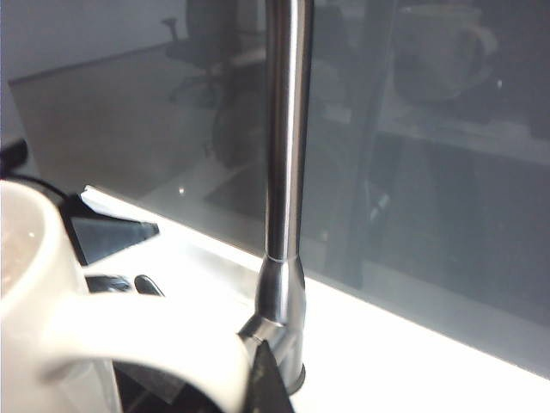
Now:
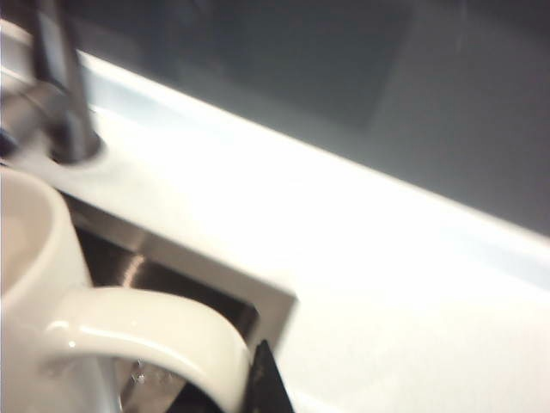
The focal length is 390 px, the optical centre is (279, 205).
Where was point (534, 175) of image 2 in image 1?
out of view
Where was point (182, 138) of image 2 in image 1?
[381, 358]
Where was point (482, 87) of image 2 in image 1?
out of view
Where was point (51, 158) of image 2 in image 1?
hidden
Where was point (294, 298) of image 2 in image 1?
out of view
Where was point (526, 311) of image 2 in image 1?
out of view
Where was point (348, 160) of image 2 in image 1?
out of view
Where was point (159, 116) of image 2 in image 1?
[355, 334]
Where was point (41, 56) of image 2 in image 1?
[267, 295]
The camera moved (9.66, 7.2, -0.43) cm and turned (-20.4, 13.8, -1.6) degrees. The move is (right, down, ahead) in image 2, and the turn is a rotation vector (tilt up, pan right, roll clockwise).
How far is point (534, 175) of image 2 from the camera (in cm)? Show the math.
Same point in image 1: out of view, so can't triangulate
Estimated depth ≈ 29.2 cm
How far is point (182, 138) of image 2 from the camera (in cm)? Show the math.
Same point in image 1: (381, 358)
Lens distortion: small
Corrected for the turn = (381, 358) rotated by (20.4, -13.8, 1.6) degrees = (278, 210)
Disparity in x = 278 − 182 = 96 px
Pixels from centre = 278 − 279 = -1 px
Depth = (focal length × move right − pixels from centre × move ahead) / disparity = (390 × 9.66 − (-1) × (-0.43)) / 96 = (3767.4 − 0.43) / 96 = 3766.97 / 96 = 39.2 cm
